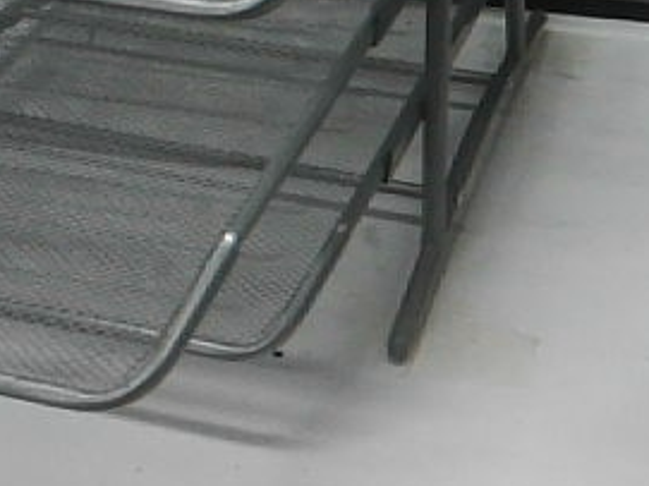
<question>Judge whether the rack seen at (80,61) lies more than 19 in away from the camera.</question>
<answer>Yes</answer>
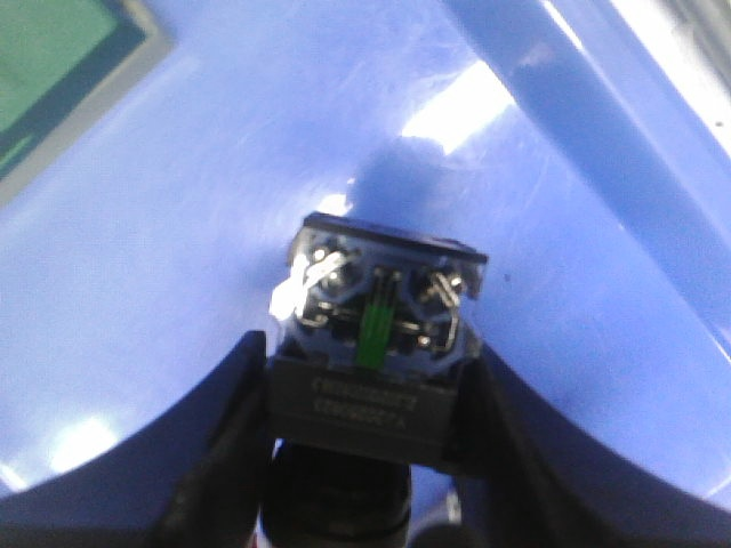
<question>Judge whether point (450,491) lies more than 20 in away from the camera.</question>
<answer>No</answer>
